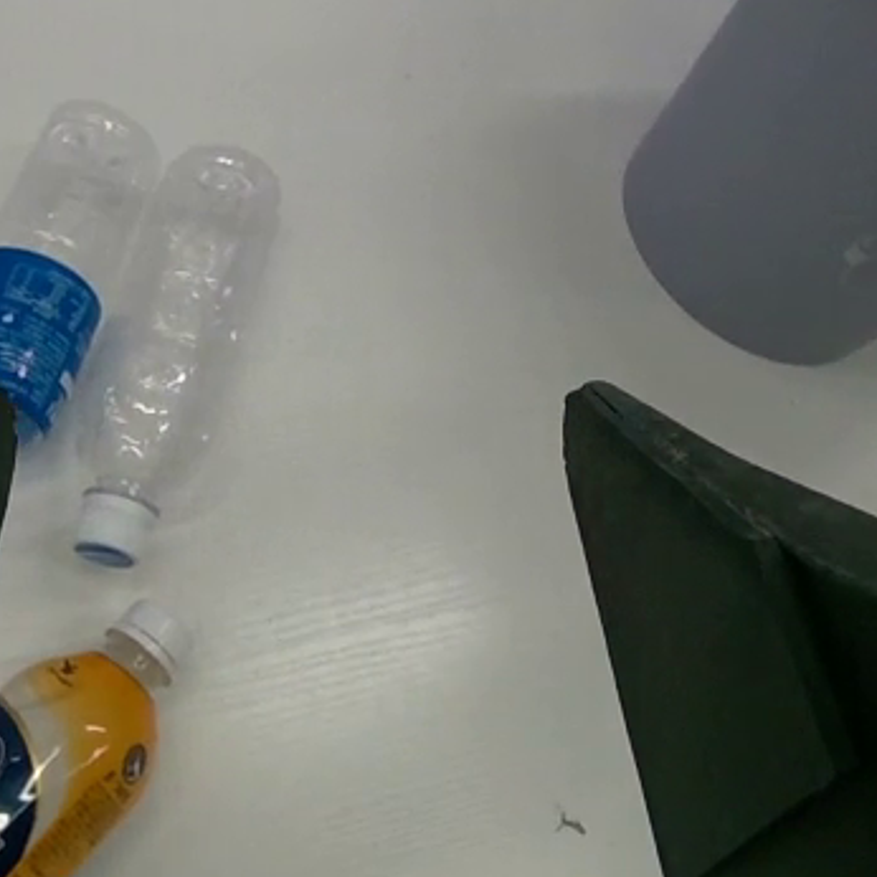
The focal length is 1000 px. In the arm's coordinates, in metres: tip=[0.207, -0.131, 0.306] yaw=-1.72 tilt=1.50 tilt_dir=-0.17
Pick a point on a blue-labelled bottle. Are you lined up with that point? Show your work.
Blue-labelled bottle: pixel (13, 310)
Where the gripper would land if lowered straight down: (116, 732)
Gap right in the image ≈ -0.061 m
Gap up in the image ≈ 0.158 m
Image right, in the arm's axes = (cos(yaw), sin(yaw)) = (cos(-1.72), sin(-1.72)) = (-0.149, -0.989)
Image up, in the arm's axes = (-sin(yaw), cos(yaw)) = (0.989, -0.149)
Move = gap right × image right + gap up × image up = -0.061 × (-0.149, -0.989) + 0.158 × (0.989, -0.149) = (0.165, 0.037) m
Goal = tip + move = (0.207, -0.131) + (0.165, 0.037) = (0.372, -0.094) m
Distance to move = √(0.165² + 0.037²) = 0.169 m
Lined up (within 0.02 m)? 0.169 ≥ 0.02, so no
